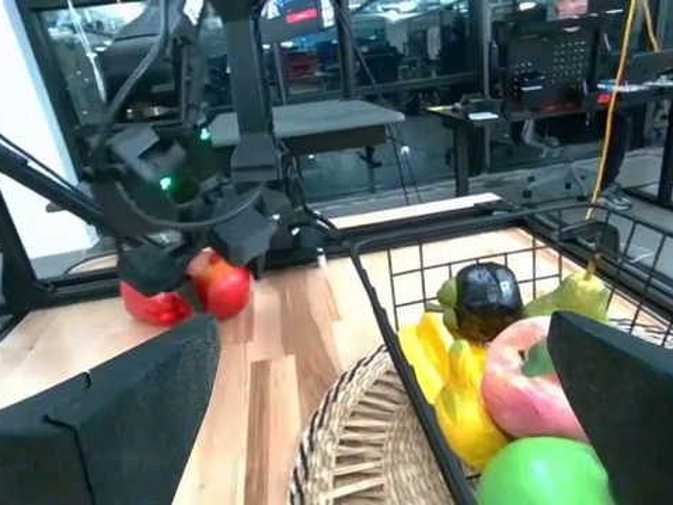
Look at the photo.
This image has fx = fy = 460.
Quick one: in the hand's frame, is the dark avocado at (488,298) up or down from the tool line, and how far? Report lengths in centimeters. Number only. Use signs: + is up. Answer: -9.2
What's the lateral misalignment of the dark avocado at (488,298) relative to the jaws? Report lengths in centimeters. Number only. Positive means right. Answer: 9.1
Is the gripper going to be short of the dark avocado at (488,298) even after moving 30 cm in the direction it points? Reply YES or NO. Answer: NO.
